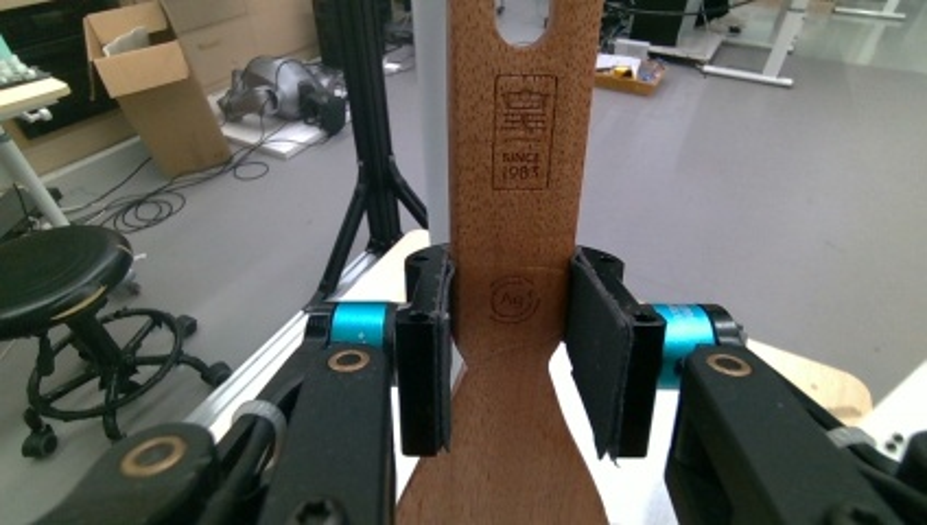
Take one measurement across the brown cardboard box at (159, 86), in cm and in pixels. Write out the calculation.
Actual size ≈ 29.0 cm
Edges: (121, 106), (191, 70)
Apparent size = sqrt((191 - 121)^2 + (106 - 70)^2) = 79 px
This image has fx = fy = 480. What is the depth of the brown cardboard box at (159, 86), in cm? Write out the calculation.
Distance from the camera = focal length * actual size / apparent size = 480 * 29.0 / 79 = 176.2 cm
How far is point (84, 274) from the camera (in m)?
0.914
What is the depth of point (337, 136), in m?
2.270
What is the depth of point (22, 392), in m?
1.209
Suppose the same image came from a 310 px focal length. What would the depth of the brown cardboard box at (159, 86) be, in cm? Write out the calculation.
Distance from the camera = focal length * actual size / apparent size = 310 * 29.0 / 79 = 113.8 cm
